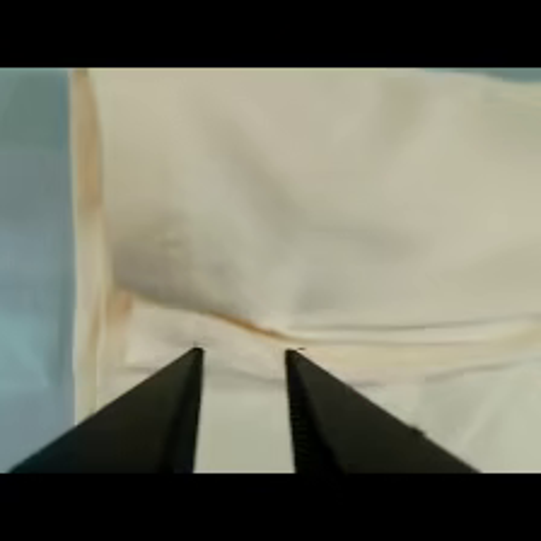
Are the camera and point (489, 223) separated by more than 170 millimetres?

Yes

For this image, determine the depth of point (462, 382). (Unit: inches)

I'd estimate 10.4 inches.

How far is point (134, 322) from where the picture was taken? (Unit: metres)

Around 0.193 metres.

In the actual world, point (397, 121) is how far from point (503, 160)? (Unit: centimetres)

Around 5.1 centimetres, point to point.

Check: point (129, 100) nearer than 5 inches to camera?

No

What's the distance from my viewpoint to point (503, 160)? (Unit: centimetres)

Approximately 21.7 centimetres.

